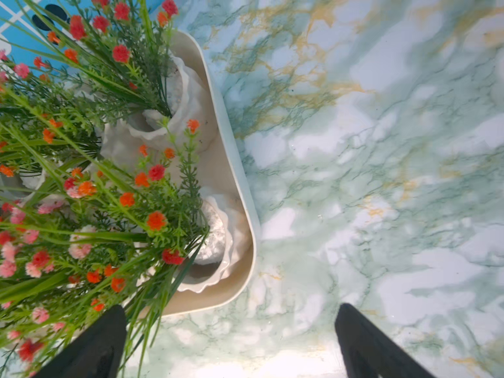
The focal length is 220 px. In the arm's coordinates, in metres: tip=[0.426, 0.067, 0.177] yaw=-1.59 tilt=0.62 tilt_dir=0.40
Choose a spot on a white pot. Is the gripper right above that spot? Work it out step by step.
White pot: at (190, 101)
Spot straight below the gripper: (266, 254)
Error right in the picture ≈ -0.063 m
Error up in the picture ≈ 0.142 m
Picture right, in the arm's axes = (cos(yaw), sin(yaw)) = (cos(-1.59), sin(-1.59)) = (-0.019, -1.000)
Picture up, in the arm's axes = (-sin(yaw), cos(yaw)) = (1.000, -0.019)
Move = error right × picture right + error up × picture up = -0.063 × (-0.019, -1.000) + 0.142 × (1.000, -0.019) = (0.143, 0.060) m
Goal = tip + move = (0.426, 0.067) + (0.143, 0.060) = (0.569, 0.127) m
Distance to move = √(0.143² + 0.060²) = 0.155 m
Lined up (within 0.02 m)? 0.155 ≥ 0.02, so no
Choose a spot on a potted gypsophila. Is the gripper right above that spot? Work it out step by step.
Potted gypsophila: at (28, 267)
Spot straight below the gripper: (266, 254)
Error right in the picture ≈ -0.122 m
Error up in the picture ≈ 0.011 m (as if seen from straight overhead; perspective puts the point's pixel below the landing spot)
Picture right, in the arm's axes = (cos(yaw), sin(yaw)) = (cos(-1.59), sin(-1.59)) = (-0.019, -1.000)
Picture up, in the arm's axes = (-sin(yaw), cos(yaw)) = (1.000, -0.019)
Move = error right × picture right + error up × picture up = -0.122 × (-0.019, -1.000) + 0.011 × (1.000, -0.019) = (0.013, 0.122) m
Goal = tip + move = (0.426, 0.067) + (0.013, 0.122) = (0.439, 0.189) m
Distance to move = √(0.013² + 0.122²) = 0.123 m
Lined up (within 0.02 m)? 0.123 ≥ 0.02, so no
